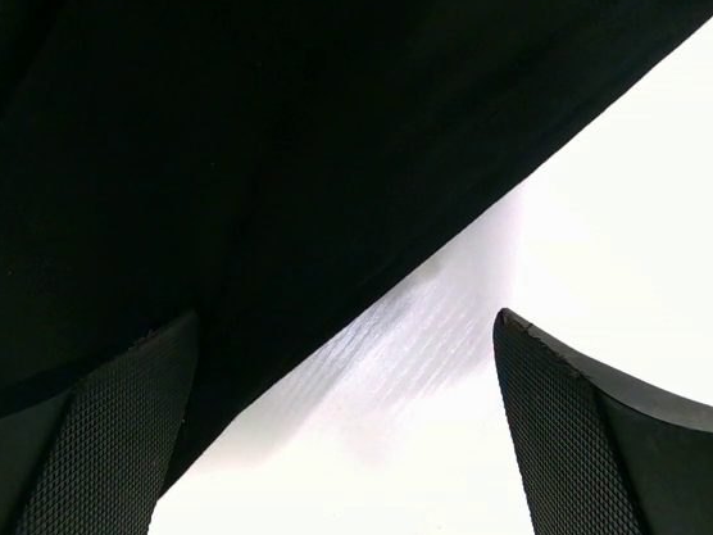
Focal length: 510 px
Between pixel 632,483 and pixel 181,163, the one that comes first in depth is pixel 632,483.
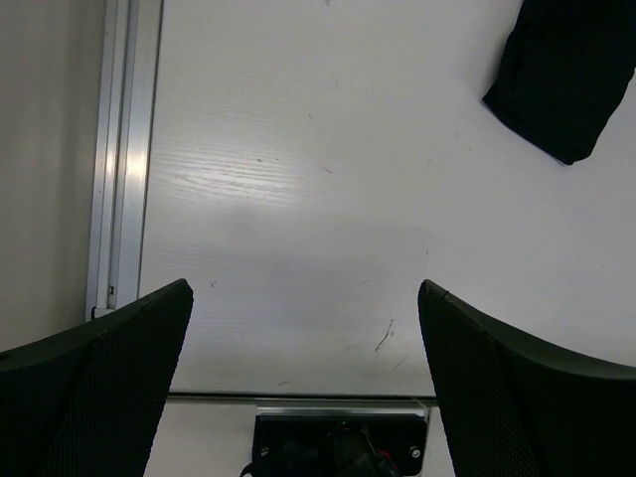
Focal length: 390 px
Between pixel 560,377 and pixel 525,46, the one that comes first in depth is pixel 560,377.
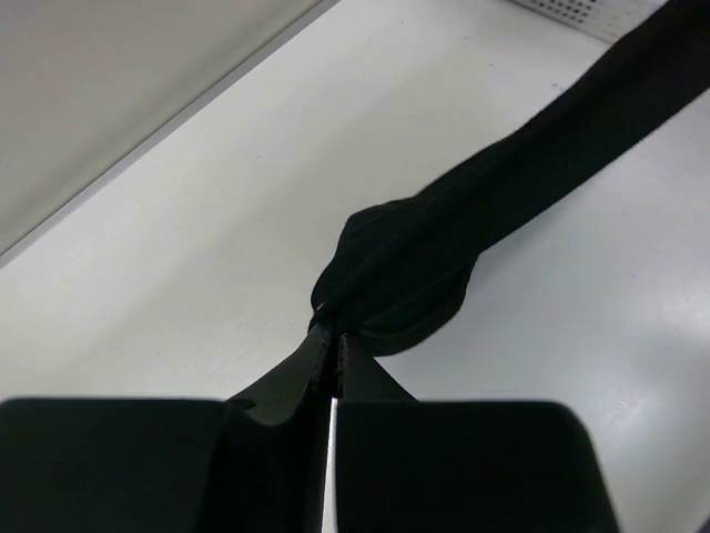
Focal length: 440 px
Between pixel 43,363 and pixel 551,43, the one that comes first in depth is pixel 43,363.
